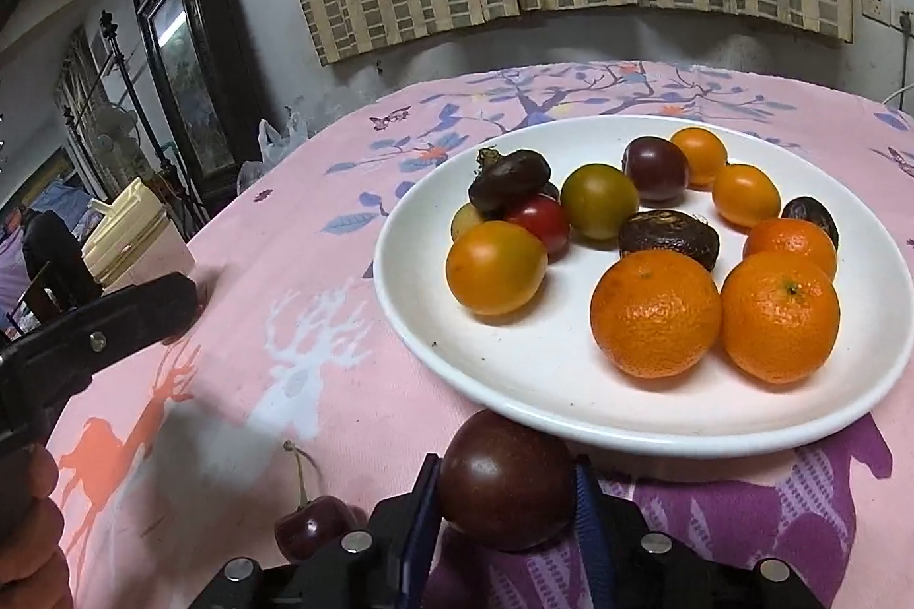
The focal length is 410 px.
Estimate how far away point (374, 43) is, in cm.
82.2
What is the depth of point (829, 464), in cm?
10.6
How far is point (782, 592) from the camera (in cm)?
5.6
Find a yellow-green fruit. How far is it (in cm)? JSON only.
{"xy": [599, 196], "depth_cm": 16.6}
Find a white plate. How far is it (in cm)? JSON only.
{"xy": [537, 369], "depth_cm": 15.0}
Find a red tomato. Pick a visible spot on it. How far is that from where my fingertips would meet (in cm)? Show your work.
Where the fingertips would meet: pixel (512, 476), depth ≈ 12.9 cm
Red tomato: pixel (540, 214), depth ≈ 16.7 cm
Forward = object depth − fingertip depth = 16.7 − 12.9 = 3.8 cm
Right of the fingertips ≈ 1.3 cm
Down from the fingertips ≈ -10.1 cm
Total distance = √(forward² + right² + down²) = √(3.8² + 1.3² + (-10.1)²) = 10.9 cm
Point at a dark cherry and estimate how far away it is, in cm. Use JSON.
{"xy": [658, 169], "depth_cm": 18.5}
